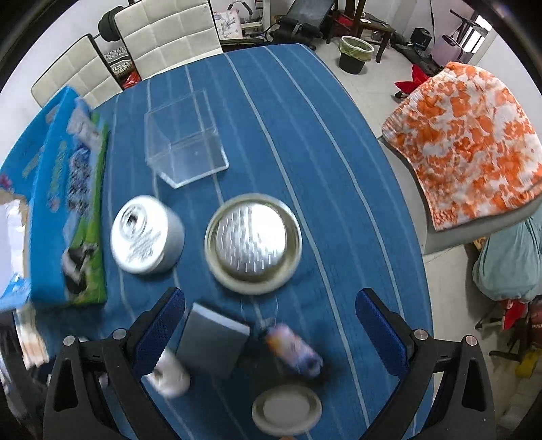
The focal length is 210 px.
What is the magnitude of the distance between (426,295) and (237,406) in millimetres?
232

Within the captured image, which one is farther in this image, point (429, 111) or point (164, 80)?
point (429, 111)

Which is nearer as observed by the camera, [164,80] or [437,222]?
[164,80]

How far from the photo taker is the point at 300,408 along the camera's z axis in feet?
0.440

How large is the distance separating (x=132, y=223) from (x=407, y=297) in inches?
10.82

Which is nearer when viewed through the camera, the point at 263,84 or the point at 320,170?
the point at 320,170

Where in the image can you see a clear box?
[186, 149]

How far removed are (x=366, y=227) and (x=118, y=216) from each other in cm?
23.7

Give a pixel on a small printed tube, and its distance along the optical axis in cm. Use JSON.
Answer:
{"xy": [293, 348], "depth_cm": 15.8}

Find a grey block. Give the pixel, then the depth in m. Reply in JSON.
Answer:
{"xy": [213, 338], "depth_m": 0.145}

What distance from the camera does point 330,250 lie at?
0.606 feet

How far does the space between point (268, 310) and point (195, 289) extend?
6.9 cm

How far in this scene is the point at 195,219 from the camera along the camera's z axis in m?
0.191

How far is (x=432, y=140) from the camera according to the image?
38.3 centimetres

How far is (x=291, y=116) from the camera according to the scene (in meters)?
0.215

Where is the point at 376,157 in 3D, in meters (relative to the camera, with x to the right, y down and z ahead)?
(0.122, -0.081, 0.204)

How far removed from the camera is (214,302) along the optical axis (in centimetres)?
17.5

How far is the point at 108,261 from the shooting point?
0.588ft

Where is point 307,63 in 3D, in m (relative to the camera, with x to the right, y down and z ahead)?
(0.058, -0.252, 0.238)

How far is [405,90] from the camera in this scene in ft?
3.049
